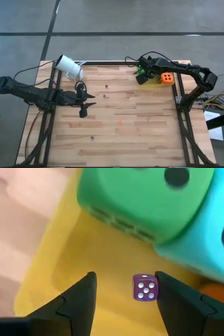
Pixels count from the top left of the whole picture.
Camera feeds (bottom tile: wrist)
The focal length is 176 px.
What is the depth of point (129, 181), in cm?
10.6
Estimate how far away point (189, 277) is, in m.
0.20
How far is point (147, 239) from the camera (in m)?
0.15
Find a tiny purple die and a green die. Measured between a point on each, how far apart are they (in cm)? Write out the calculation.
Tiny purple die: at (145, 288), depth ≈ 9.8 cm
Green die: at (146, 194), depth ≈ 10.9 cm
Gap across the image ≈ 5.6 cm
Depth gap = 10.9 - 9.8 = 1.1 cm
Straight-line distance = √(gap across the image² + depth gap²) = √(5.6² + 1.1²) = 5.7 cm
